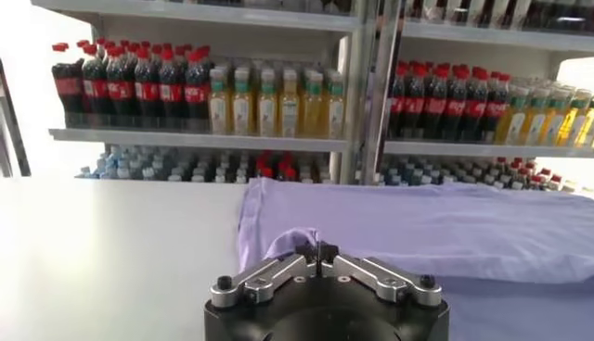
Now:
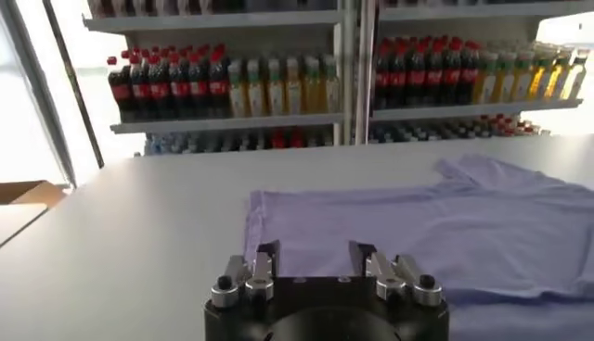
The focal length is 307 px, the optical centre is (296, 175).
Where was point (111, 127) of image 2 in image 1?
[50, 131]
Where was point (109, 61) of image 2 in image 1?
[57, 47]
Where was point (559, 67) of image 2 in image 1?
[592, 110]
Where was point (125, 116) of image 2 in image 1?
[72, 119]
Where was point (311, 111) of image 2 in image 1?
[308, 135]
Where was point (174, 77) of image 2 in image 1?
[139, 76]
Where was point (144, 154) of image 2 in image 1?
[95, 169]
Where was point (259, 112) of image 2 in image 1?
[244, 130]
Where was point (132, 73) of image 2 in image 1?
[85, 66]
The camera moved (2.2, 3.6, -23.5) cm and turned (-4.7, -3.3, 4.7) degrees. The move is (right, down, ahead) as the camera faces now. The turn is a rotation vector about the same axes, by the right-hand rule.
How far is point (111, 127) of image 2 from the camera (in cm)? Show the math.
Match in image 1: (50, 131)
Lens distortion: small
With the camera's turn undone = (50, 131) rotated by (4.7, 3.3, -4.7) degrees = (71, 127)
Shift in x = 71 − 111 = -40 px
Pixels from centre = 71 − 296 = -225 px
Depth = (focal length × move right − pixels from centre × move ahead) / shift = (307 × 2.2 − (-225) × (-23.5)) / (-40) = (675.4 − 5287.5) / (-40) = -4612.1 / (-40) = 115.3 cm
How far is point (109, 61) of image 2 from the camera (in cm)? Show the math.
Match in image 1: (57, 47)
Lens distortion: small
With the camera's turn undone = (57, 47) rotated by (4.7, 3.3, -4.7) degrees = (66, 42)
Shift in x = 66 − 109 = -43 px
Pixels from centre = 66 − 296 = -230 px
Depth = (focal length × move right − pixels from centre × move ahead) / shift = (307 × 2.2 − (-230) × (-23.5)) / (-43) = (675.4 − 5405) / (-43) = -4729.6 / (-43) = 110.0 cm
